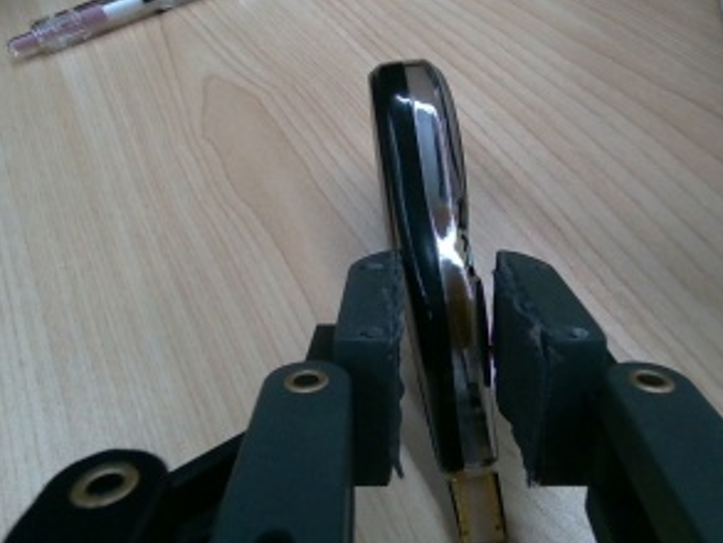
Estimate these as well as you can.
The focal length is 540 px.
The glossy black USB stick at pixel (433, 275) lies at roughly 87mm from the camera.
Out of the spot at (166, 48) and the spot at (623, 317), closest to the camera is the spot at (623, 317).
The distance from the camera to the spot at (38, 82) is 212mm.
In this photo, of the spot at (603, 420) and the spot at (553, 174), the more distant one is the spot at (553, 174).
Of the pair the spot at (563, 235) and the spot at (334, 28), the one farther out is the spot at (334, 28).
